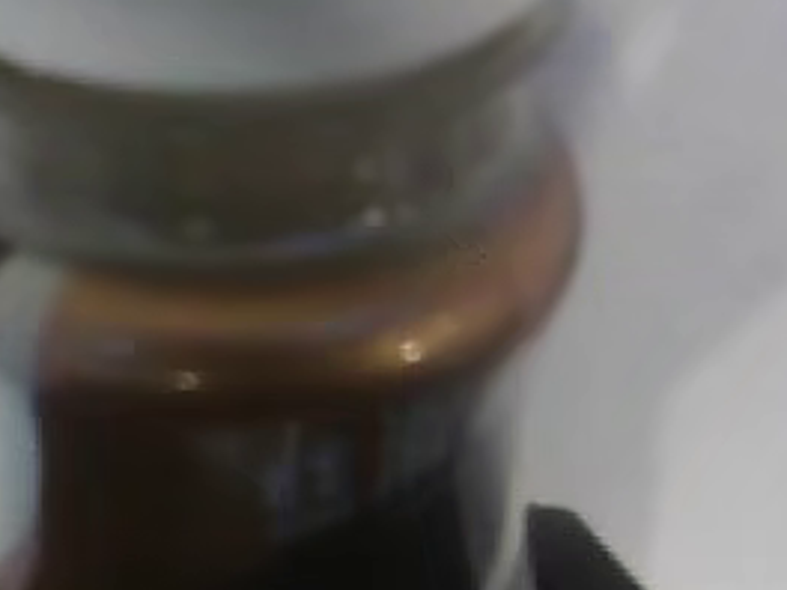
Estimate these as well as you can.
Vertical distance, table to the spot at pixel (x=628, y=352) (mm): 0
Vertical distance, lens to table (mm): 96
